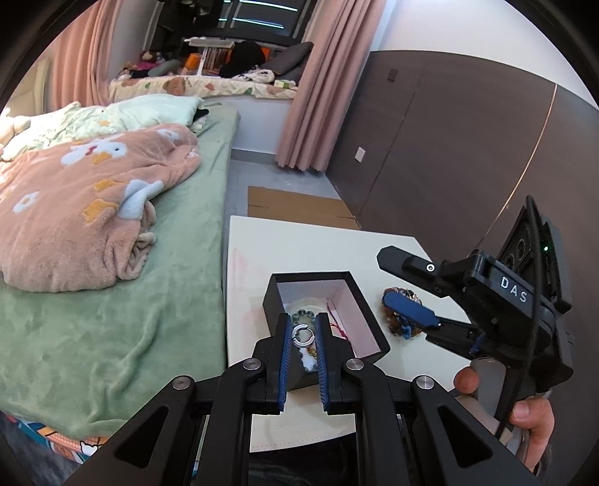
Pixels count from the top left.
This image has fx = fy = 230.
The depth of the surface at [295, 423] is 0.185 m.
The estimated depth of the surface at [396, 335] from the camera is 0.305 m.
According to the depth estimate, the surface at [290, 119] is 1.408 m from the camera.
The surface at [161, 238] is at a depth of 0.312 m.
